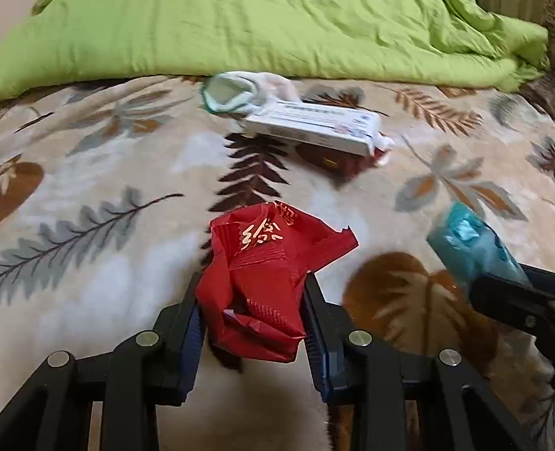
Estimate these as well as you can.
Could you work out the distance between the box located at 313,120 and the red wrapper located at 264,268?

Roughly 177 mm.

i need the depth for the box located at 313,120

Roughly 245 mm.

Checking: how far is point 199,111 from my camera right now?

Roughly 279 mm.

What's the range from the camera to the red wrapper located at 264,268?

Roughly 106 mm.

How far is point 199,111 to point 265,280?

Roughly 233 mm.

